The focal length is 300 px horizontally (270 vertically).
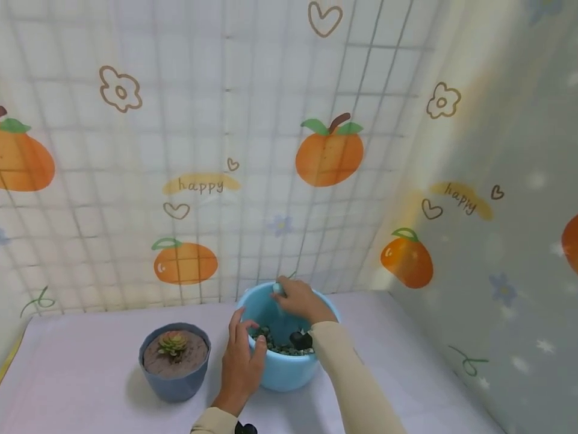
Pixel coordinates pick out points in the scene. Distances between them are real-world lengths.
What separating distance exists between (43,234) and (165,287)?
0.313 meters

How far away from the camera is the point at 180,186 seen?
597mm

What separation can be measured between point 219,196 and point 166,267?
0.849ft

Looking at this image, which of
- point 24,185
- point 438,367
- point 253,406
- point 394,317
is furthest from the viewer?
point 394,317

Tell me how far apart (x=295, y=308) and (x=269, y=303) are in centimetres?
13.8

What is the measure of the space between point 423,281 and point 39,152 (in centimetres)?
90.7

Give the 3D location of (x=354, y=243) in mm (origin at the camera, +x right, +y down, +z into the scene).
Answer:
(173, 79, 827)

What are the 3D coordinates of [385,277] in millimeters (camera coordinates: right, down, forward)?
(292, 205, 952)

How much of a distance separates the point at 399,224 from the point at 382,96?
375 millimetres

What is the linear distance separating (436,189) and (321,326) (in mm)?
454

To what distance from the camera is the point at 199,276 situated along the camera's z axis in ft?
2.524

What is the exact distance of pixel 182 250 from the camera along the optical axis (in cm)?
69.9

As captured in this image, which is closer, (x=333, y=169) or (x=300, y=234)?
(x=333, y=169)

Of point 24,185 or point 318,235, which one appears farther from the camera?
point 318,235

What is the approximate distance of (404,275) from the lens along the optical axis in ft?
2.827

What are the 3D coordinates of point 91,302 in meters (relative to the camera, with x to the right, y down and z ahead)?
(-0.526, 0.254, 0.742)

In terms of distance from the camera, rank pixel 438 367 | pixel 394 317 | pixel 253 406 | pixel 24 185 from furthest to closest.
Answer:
pixel 394 317 → pixel 438 367 → pixel 253 406 → pixel 24 185

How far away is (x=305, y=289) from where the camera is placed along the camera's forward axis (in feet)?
2.021

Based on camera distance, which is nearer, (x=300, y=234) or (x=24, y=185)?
(x=24, y=185)

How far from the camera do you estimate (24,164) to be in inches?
19.50

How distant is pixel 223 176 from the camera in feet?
1.989

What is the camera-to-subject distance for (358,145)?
2.105ft

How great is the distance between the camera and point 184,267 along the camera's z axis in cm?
73.7
